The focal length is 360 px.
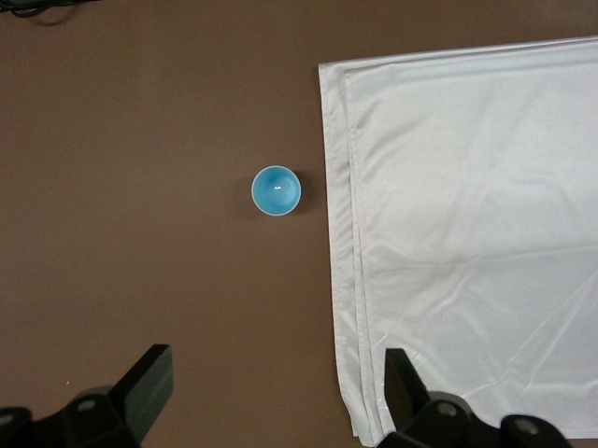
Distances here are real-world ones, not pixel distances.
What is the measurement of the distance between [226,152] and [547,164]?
0.554 m

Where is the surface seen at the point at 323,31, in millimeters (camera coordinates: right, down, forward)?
(37, -335, 612)

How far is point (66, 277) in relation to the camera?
2.207ft

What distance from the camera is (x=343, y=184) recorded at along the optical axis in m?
0.633

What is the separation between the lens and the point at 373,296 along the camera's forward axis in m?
0.649

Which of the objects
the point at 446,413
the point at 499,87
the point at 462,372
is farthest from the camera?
the point at 462,372

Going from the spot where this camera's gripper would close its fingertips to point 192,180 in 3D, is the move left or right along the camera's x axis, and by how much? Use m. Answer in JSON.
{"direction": "left", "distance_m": 0.186}

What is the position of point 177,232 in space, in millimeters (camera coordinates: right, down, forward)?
(-225, 9, 657)

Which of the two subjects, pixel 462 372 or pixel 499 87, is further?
pixel 462 372

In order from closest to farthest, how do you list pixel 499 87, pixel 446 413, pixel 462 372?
pixel 446 413 → pixel 499 87 → pixel 462 372

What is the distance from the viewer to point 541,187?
619mm

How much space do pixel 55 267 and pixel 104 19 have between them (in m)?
0.456

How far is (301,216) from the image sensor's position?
2.114 ft

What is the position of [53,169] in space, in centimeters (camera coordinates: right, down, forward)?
(-45.3, -10.7, 65.4)

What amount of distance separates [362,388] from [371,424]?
71 millimetres

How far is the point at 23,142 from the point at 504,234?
875 millimetres

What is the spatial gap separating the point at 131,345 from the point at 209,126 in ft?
1.426

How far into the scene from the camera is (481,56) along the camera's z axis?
0.600m

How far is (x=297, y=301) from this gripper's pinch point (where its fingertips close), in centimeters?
50.0

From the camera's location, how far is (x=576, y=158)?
2.006 ft

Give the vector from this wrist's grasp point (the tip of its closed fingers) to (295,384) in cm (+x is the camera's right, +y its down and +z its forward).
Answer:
(-0.1, 22.9, 50.9)

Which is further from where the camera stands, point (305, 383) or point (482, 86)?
point (305, 383)

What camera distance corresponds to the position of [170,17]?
622 mm

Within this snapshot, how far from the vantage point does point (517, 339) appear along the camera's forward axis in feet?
2.114

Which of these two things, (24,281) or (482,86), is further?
(24,281)

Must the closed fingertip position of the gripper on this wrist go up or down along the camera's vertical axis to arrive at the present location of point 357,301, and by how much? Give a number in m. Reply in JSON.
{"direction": "down", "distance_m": 0.071}

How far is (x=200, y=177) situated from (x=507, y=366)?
0.650 m
